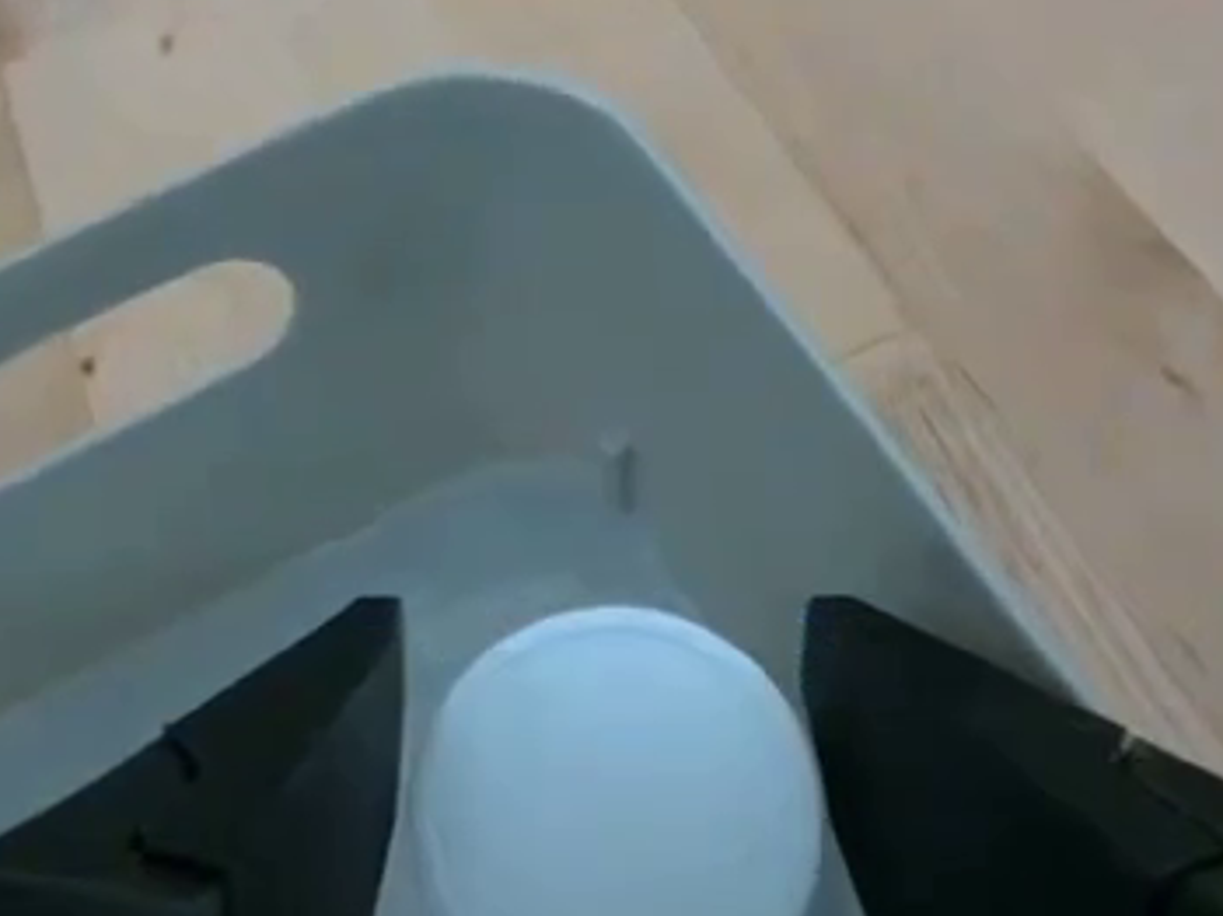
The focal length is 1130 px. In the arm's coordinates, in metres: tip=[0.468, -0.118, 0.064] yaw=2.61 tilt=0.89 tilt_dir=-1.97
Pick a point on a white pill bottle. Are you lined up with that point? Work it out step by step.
White pill bottle: at (616, 830)
Spot straight below the gripper: (600, 638)
Offset right in the picture ≈ 0.001 m
Offset up in the picture ≈ -0.020 m
Picture right, in the arm's axes = (cos(yaw), sin(yaw)) = (cos(2.61), sin(2.61)) = (-0.862, 0.507)
Picture up, in the arm's axes = (-sin(yaw), cos(yaw)) = (-0.507, -0.862)
Move = offset right × picture right + offset up × picture up = 0.001 × (-0.862, 0.507) + (-0.020) × (-0.507, -0.862) = (0.009, 0.018) m
New position = tip + move = (0.468, -0.118) + (0.009, 0.018) = (0.477, -0.100) m
Distance to move = √(0.009² + 0.018²) = 0.02012 m
Lined up (within 0.02 m)? 0.02012 ≥ 0.02, so no
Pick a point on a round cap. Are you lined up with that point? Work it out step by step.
Round cap: at (616, 728)
Spot straight below the gripper: (600, 638)
Offset right in the picture ≈ 0.003 m
Offset up in the picture ≈ -0.012 m
Picture right, in the arm's axes = (cos(yaw), sin(yaw)) = (cos(2.61), sin(2.61)) = (-0.862, 0.507)
Picture up, in the arm's axes = (-sin(yaw), cos(yaw)) = (-0.507, -0.862)
Move = offset right × picture right + offset up × picture up = 0.003 × (-0.862, 0.507) + (-0.012) × (-0.507, -0.862) = (0.003, 0.012) m
New position = tip + move = (0.468, -0.118) + (0.003, 0.012) = (0.471, -0.106) m
Distance to move = √(0.003² + 0.012²) = 0.012 m
Lined up (within 0.02 m)? 0.012 < 0.02, so yes
